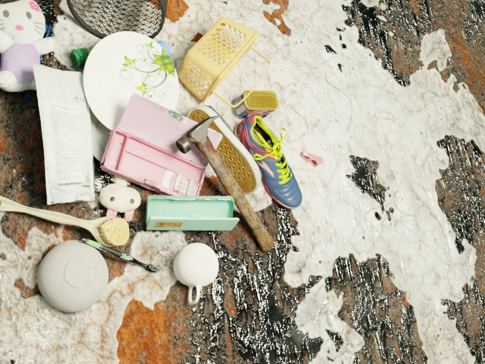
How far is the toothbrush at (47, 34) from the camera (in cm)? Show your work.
Opposite edges: (51, 23), (26, 101)
True size across the view ~ 17.5 cm
Size in the image = sqrt((51 - 26)**2 + (101 - 23)**2) = 82 px
Focal length ~ 550 px
Depth = focal length * true size / size in the image = 550 * 17.5 / 82 = 117.4 cm
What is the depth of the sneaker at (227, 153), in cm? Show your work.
Opposite edges: (198, 106), (257, 187)
True size across the view ~ 22.9 cm
Size in the image = sqrt((257 - 198)**2 + (187 - 106)**2) = 100 px
Depth = focal length * true size / size in the image = 550 * 22.9 / 100 = 126.0 cm
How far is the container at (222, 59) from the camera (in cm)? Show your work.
Opposite edges: (241, 24), (186, 88)
True size across the view ~ 19.7 cm
Size in the image = sqrt((241 - 186)**2 + (88 - 24)**2) = 84 px
Depth = focal length * true size / size in the image = 550 * 19.7 / 84 = 129.0 cm
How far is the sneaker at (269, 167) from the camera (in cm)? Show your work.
Opposite edges: (250, 115), (299, 205)
True size across the view ~ 23.9 cm
Size in the image = sqrt((299 - 250)**2 + (205 - 115)**2) = 102 px
Depth = focal length * true size / size in the image = 550 * 23.9 / 102 = 128.9 cm
